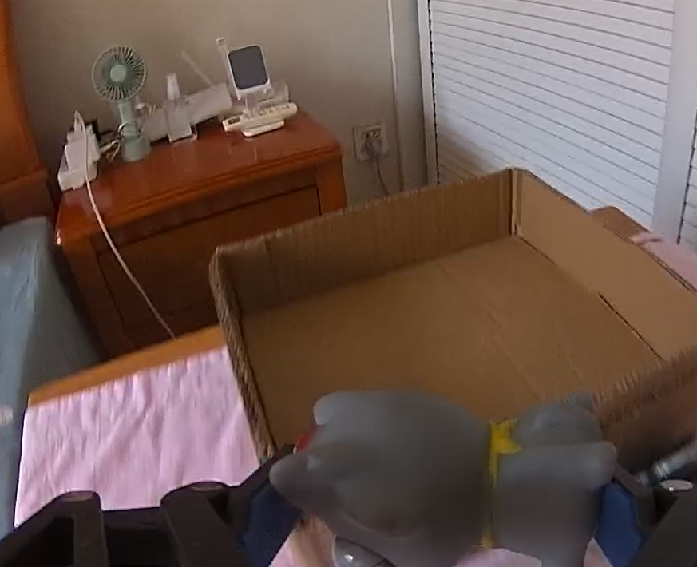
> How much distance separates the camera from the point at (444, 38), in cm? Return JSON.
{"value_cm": 121.1}
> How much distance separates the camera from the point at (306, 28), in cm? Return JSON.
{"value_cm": 123.8}
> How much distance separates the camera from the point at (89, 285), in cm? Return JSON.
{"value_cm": 90.1}
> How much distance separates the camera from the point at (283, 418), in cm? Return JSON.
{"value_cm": 35.7}
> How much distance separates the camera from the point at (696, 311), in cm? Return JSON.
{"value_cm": 30.1}
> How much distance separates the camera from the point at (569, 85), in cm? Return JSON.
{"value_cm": 87.1}
